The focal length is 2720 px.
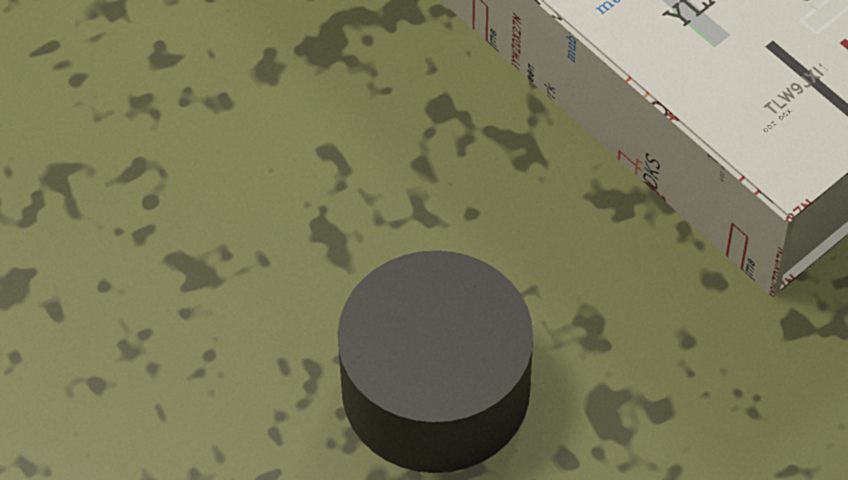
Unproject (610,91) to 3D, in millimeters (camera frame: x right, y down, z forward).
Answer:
(39, -31, 566)

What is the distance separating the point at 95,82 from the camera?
1.950 ft

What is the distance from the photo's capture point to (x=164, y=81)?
0.594m

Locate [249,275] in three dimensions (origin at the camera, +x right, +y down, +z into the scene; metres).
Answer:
(-0.036, 0.007, 0.569)

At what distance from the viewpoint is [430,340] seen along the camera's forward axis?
0.534 metres

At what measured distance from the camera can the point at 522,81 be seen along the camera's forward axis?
59.3 cm

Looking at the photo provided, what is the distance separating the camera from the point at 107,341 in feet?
1.841

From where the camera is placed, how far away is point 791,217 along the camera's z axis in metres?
0.539

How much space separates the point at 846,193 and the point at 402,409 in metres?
0.106

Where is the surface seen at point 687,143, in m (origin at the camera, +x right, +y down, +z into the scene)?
(0.053, -0.020, 0.553)

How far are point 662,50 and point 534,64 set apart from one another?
0.121ft

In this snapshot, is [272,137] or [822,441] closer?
[822,441]

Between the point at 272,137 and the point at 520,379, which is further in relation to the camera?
the point at 272,137

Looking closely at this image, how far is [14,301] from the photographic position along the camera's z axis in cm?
56.6

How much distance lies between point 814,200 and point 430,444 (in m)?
0.090

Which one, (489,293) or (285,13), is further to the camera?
(285,13)

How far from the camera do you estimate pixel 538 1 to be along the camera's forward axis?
568 mm

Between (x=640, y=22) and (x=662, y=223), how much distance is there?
43mm

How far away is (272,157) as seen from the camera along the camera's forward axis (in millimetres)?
584

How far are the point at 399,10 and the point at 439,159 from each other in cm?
4.0

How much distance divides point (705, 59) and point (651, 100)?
0.58 inches
